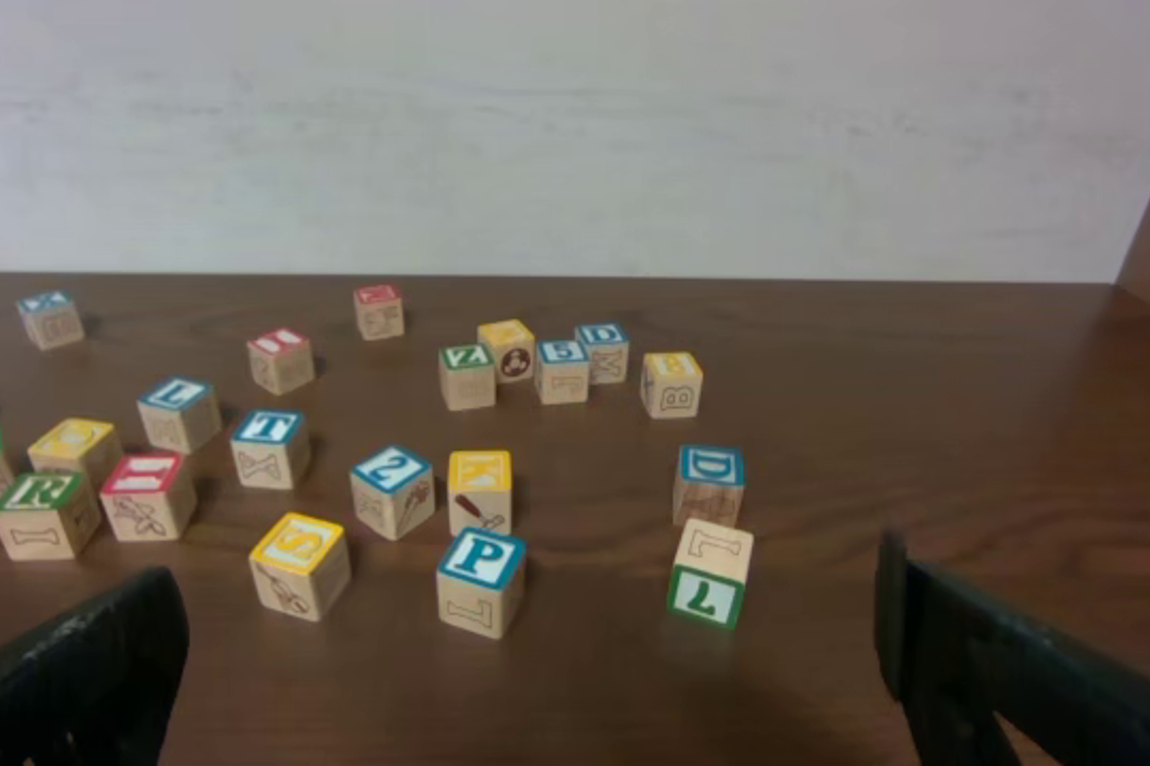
Q: Would the patterned cube at <390, 479> have to shift to the right or to the left to be centred horizontally in the shot?
A: right
Q: Is the yellow-faced cube at <669, 381> narrow enough for the robot's fingers, which open to 8 cm?
A: yes
Q: Taking the yellow-faced cube at <669, 381> as the fixed target, in which direction, right or left, must the patterned cube at <390, 479> travel within the frame?
A: right
